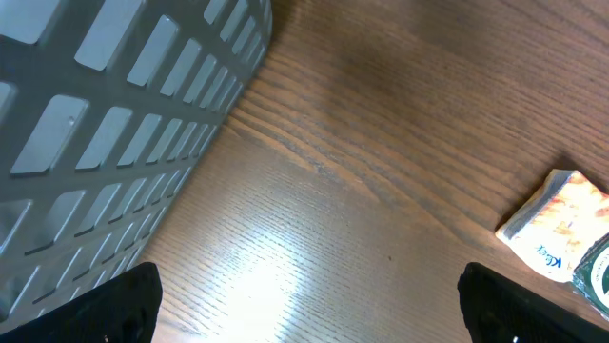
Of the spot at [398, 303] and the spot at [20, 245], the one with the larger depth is the spot at [398, 303].
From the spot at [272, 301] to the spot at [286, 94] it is 0.19 m.
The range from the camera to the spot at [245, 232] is 0.28 m.
